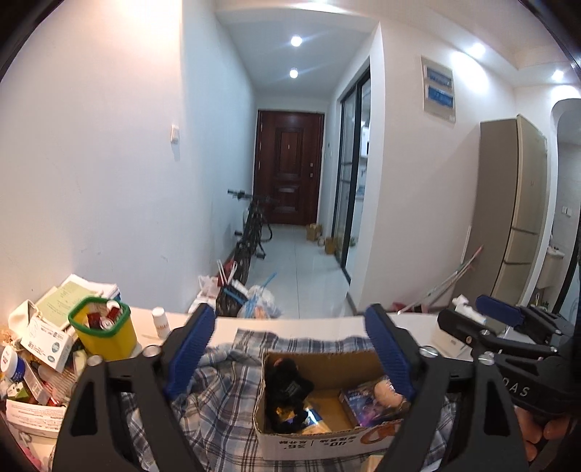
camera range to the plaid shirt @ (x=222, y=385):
0.28 metres
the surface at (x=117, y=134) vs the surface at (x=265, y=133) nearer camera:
The surface at (x=117, y=134)
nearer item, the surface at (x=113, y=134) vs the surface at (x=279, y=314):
The surface at (x=113, y=134)
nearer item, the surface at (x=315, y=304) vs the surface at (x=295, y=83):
The surface at (x=315, y=304)
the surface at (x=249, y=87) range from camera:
2.58 metres
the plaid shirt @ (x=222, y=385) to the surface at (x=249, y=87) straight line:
3.42 metres
